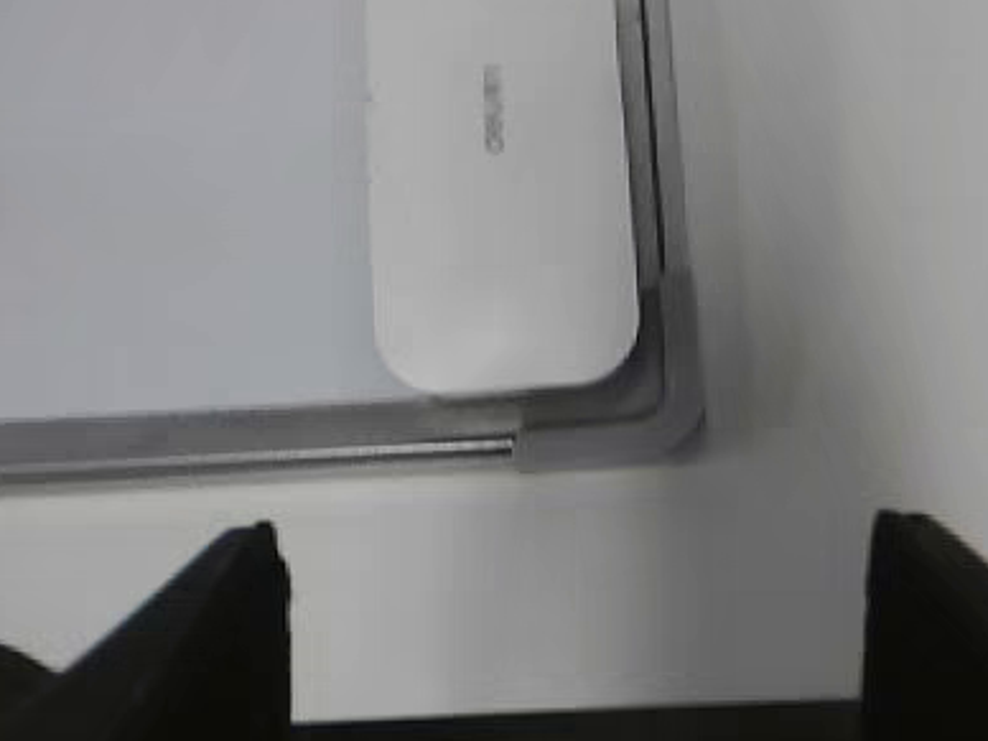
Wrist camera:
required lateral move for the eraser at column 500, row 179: Left.
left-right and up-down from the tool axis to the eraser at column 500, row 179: Left: 1 cm; down: 2 cm.
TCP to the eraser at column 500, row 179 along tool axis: 20 cm.
